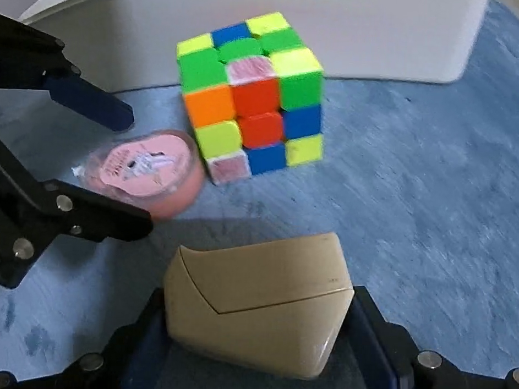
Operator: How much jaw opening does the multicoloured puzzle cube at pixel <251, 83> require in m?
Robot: Around 0.053 m.
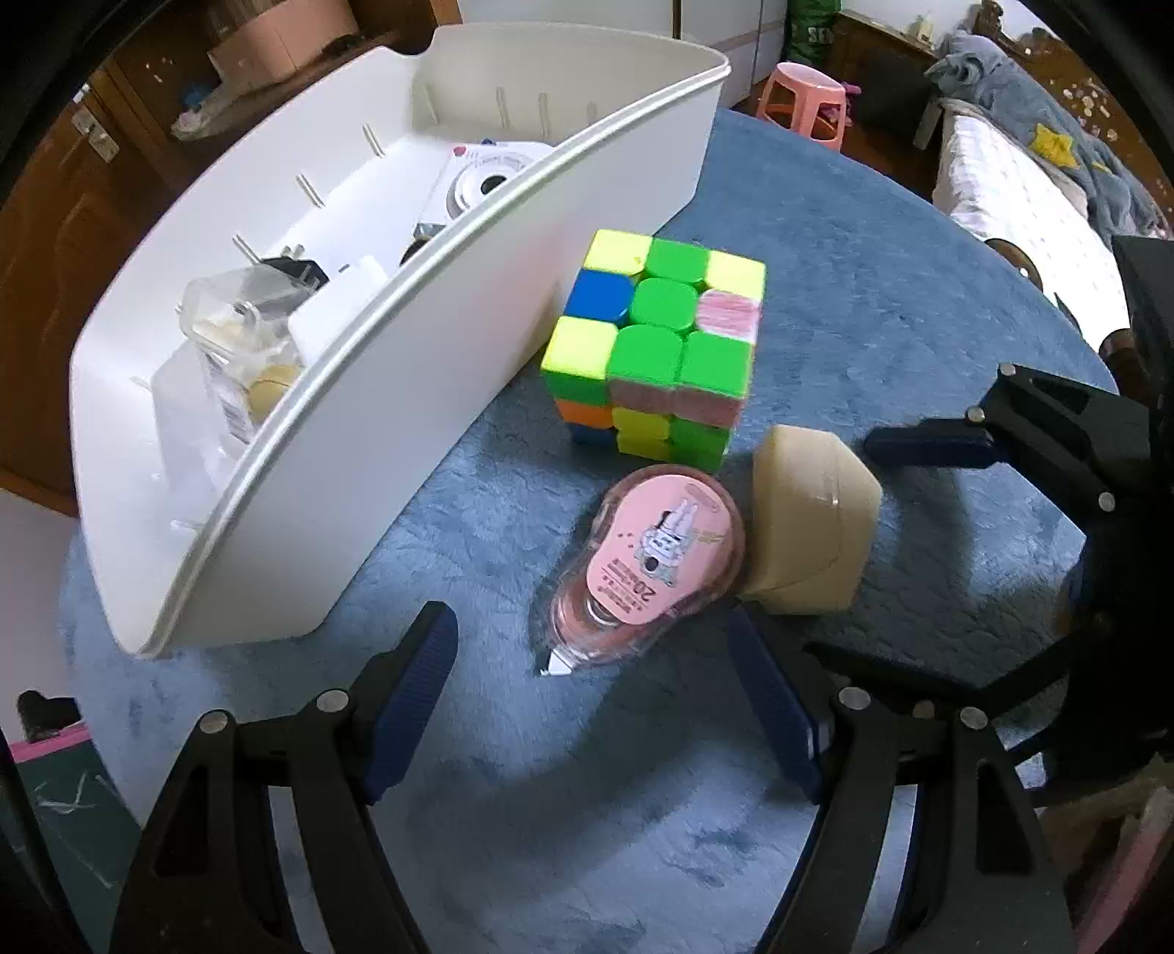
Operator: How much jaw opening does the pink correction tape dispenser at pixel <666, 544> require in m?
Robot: Around 0.040 m.
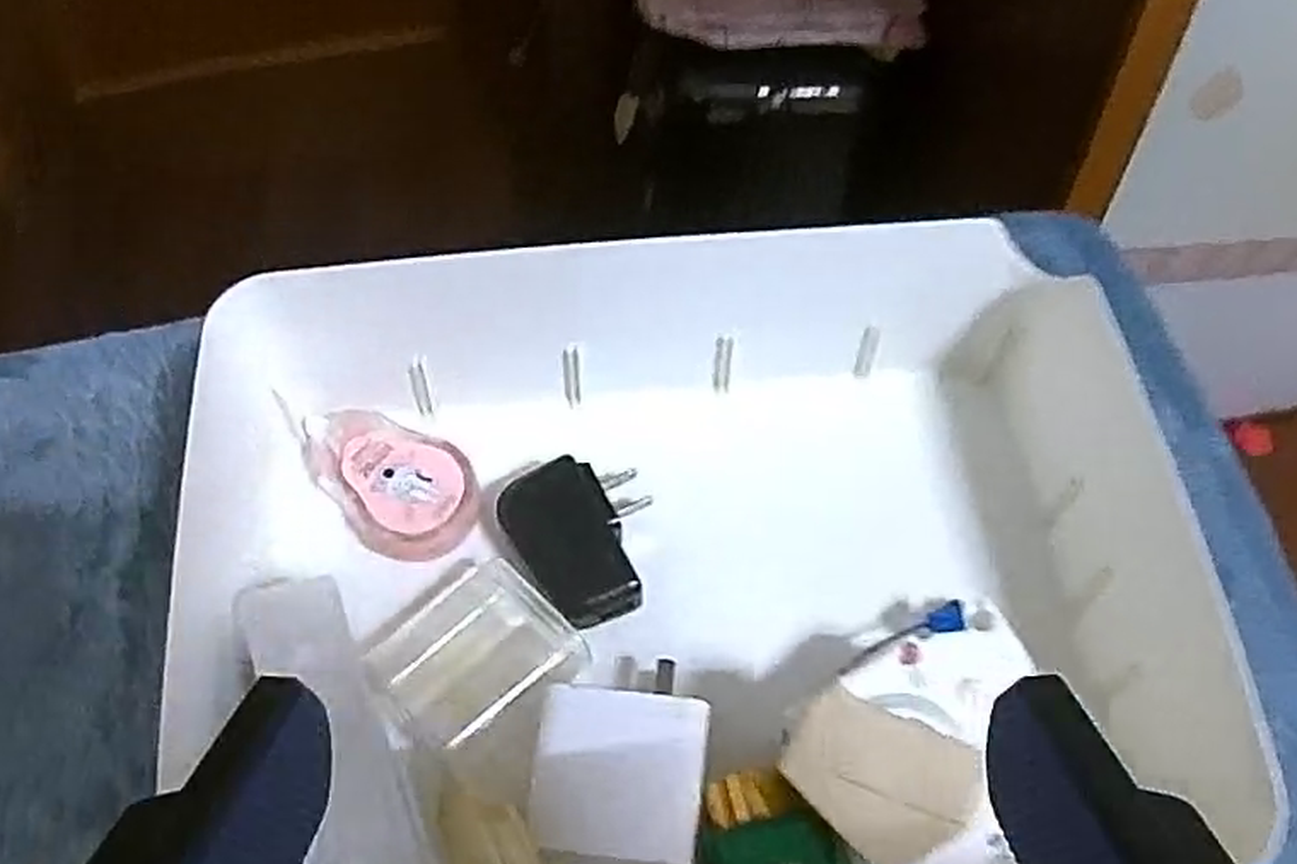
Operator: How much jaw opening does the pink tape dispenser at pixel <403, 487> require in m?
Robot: Around 0.046 m.
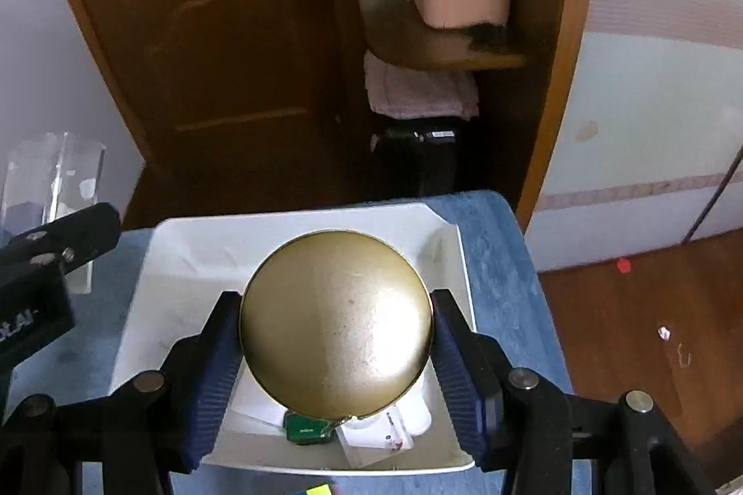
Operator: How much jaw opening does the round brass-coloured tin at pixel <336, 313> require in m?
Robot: Around 0.049 m.
